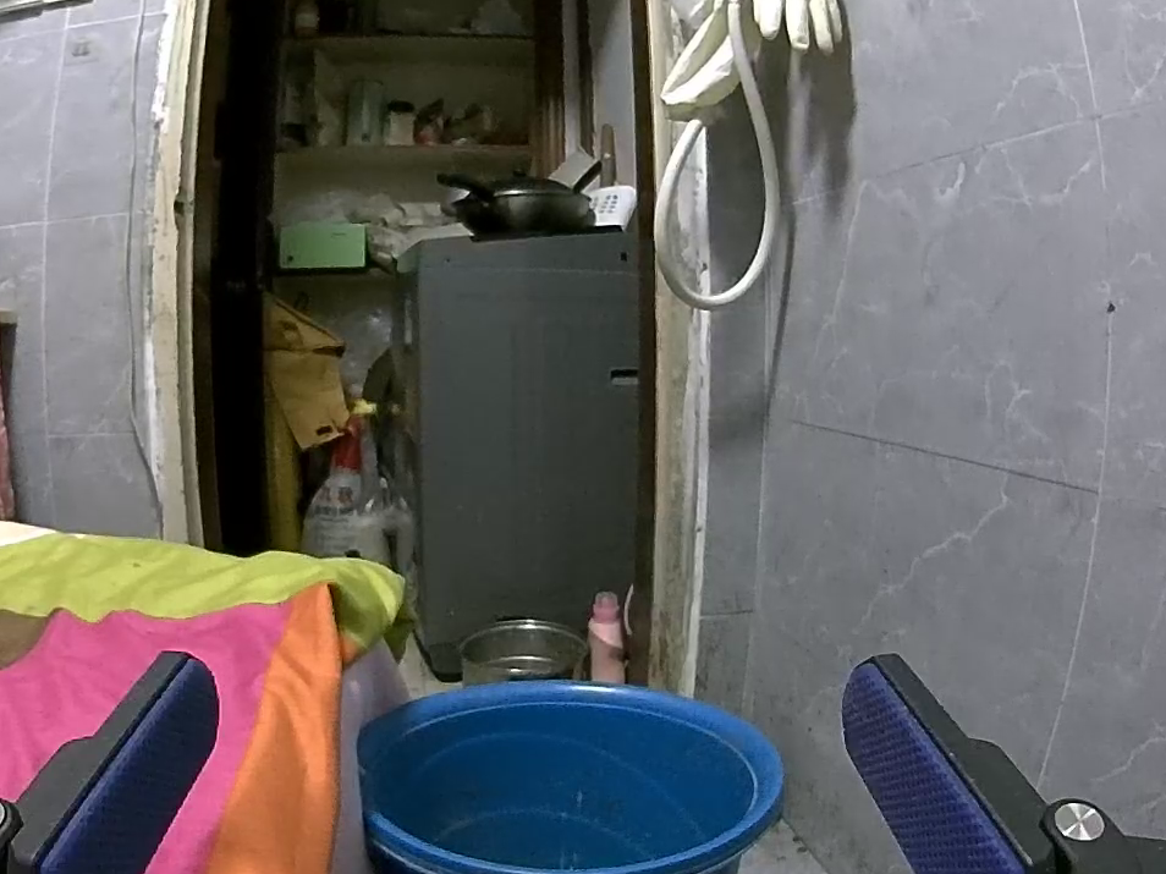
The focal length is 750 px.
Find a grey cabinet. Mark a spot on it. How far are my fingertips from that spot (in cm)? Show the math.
Where the fingertips would meet: pixel (526, 647), depth ≈ 12.9 cm
Grey cabinet: pixel (529, 421), depth ≈ 137.4 cm
Ahead = object depth − fingertip depth = 137.4 − 12.9 = 124.5 cm
Right of the fingertips ≈ 1.7 cm
Down from the fingertips ≈ -7.0 cm
Distance = √(ahead² + right² + down²) = √(124.5² + 1.7² + (-7.0)²) = 124.7 cm
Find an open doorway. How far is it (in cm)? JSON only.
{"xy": [432, 115], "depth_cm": 214.1}
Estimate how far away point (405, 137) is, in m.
2.14
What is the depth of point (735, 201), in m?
0.98
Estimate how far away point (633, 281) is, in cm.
139.3
